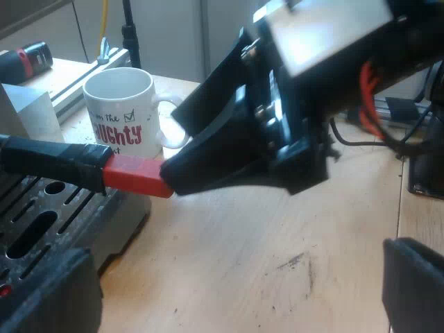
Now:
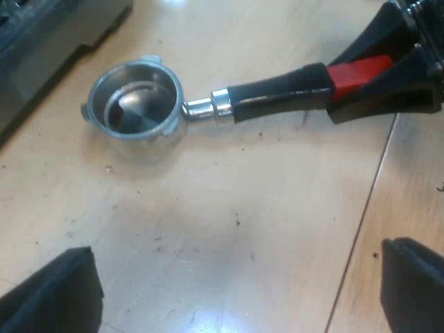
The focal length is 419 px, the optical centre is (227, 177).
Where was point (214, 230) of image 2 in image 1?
out of view
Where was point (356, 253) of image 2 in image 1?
out of view
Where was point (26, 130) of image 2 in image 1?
out of view
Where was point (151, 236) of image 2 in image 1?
out of view
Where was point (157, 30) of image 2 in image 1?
[172, 228]
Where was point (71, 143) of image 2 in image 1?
out of view
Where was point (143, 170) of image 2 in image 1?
out of view
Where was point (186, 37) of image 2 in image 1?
[197, 229]
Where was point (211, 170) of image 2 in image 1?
out of view
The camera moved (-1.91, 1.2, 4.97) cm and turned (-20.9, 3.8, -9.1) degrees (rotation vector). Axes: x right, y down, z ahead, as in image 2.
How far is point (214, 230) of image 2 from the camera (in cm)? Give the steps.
Match in image 1: out of view, so can't triangulate
Depth ≈ 29.1 cm
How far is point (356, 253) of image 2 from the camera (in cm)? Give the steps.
Match in image 1: out of view, so can't triangulate
Depth ≈ 29.9 cm
